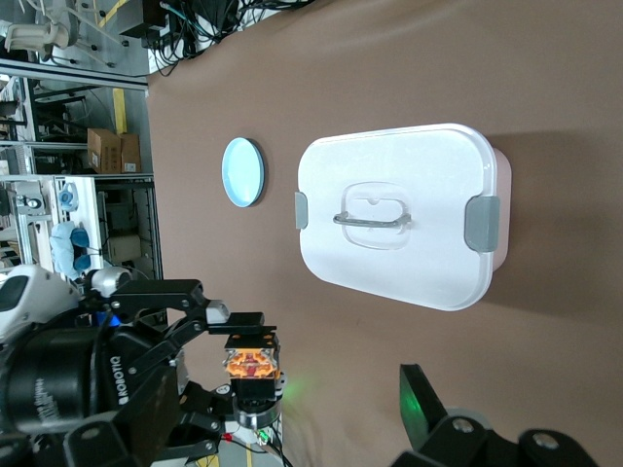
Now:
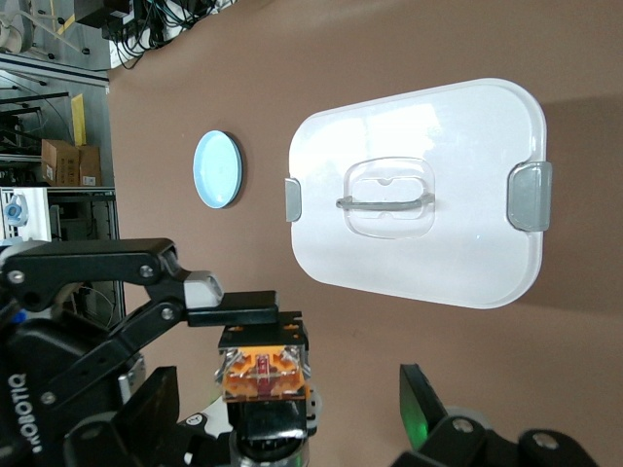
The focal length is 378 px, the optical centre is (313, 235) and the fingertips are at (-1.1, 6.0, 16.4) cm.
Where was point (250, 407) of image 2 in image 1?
[243, 381]
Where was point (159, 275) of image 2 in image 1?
[192, 305]
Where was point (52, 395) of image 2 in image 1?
[134, 369]
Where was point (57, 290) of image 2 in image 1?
[137, 311]
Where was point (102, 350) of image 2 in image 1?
[161, 346]
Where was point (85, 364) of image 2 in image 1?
[152, 353]
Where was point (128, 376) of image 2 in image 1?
[174, 360]
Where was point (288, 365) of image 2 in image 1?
[264, 359]
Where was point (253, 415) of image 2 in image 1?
[244, 386]
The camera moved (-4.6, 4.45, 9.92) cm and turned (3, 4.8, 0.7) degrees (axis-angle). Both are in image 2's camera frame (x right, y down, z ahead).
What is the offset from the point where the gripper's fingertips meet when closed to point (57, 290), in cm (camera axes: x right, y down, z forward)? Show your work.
Same point in image 1: (137, 311)
Lens distortion: small
Corrected for the turn = (137, 311) rotated by (-3, -4.8, -0.7) degrees = (95, 338)
Disparity in y = 338 - 290 = 48 px
Pixels from centre = 338 - 235 = 103 px
Depth = (focal length × move down - pixels from centre × move ahead) / disparity = (378 × 4.45 - 103 × 9.92) / 48 = (1682.1 - 1021.76) / 48 = 660.34 / 48 = 13.8 cm
Right of the camera ≈ -9.5 cm
Down from the camera ≈ 2.0 cm
From the fingertips = (right, down, depth) - fingertips = (-9.5, 2.0, 13.8) - (-1.1, 6.0, 16.4) = (-8.4, -4.0, -2.6) cm
Would closing now pinch that exact spot? no
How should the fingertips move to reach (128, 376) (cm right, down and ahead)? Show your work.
Same point in image 1: (174, 360)
Lens distortion: small, but the point shifts too little to triangulate reliably
Depth ≈ 15.4 cm
Right of the camera ≈ -7.7 cm
Down from the camera ≈ 5.8 cm
From the fingertips = (right, down, depth) - fingertips = (-7.7, 5.8, 15.4) - (-1.1, 6.0, 16.4) = (-6.6, -0.2, -1.0) cm
Would closing now pinch that exact spot? no
